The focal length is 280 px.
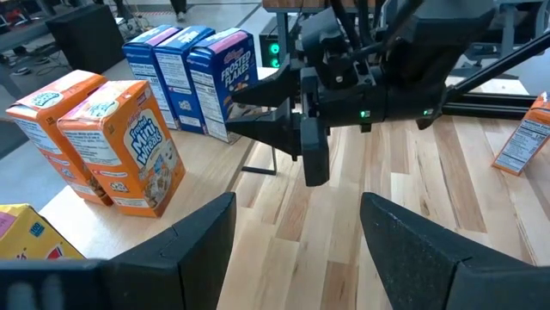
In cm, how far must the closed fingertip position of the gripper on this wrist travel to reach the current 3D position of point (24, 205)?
15.6

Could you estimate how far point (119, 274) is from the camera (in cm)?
4.0

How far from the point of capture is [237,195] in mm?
497

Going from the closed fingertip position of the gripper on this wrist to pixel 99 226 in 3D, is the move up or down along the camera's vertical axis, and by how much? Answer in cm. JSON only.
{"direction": "down", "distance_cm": 5.2}

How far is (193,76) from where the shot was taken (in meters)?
0.315

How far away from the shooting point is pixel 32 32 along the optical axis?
2.738 meters

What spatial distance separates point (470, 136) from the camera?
56.5 cm

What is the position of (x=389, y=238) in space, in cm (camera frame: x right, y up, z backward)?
(3.4, -2.4, -8.4)

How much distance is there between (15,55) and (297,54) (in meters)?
3.968

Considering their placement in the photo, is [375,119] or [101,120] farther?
[375,119]

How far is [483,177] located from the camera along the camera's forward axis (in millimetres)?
483

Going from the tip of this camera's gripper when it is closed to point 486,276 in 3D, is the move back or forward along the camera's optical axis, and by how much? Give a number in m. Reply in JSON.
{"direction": "back", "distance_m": 0.060}

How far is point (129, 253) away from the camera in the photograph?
6.1cm

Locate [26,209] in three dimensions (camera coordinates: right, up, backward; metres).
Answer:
(-0.138, -0.029, -0.152)

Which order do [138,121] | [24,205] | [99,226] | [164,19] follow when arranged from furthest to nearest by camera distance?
1. [164,19]
2. [99,226]
3. [138,121]
4. [24,205]

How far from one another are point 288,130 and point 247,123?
0.148 ft

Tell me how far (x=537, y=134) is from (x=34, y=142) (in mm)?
648

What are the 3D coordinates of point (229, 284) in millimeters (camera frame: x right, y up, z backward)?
(-66, -174, -381)

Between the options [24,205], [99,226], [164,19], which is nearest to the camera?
[24,205]

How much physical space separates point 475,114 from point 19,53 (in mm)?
4110

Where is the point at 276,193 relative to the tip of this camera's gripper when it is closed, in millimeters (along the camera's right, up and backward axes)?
(-11, -45, -385)

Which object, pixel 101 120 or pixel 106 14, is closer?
pixel 101 120

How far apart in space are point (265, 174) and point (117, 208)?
27.7 cm

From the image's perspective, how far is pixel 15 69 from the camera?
274.3 cm

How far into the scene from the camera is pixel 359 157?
0.546 metres

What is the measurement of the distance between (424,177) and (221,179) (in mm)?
370

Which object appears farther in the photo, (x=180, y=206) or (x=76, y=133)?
(x=180, y=206)
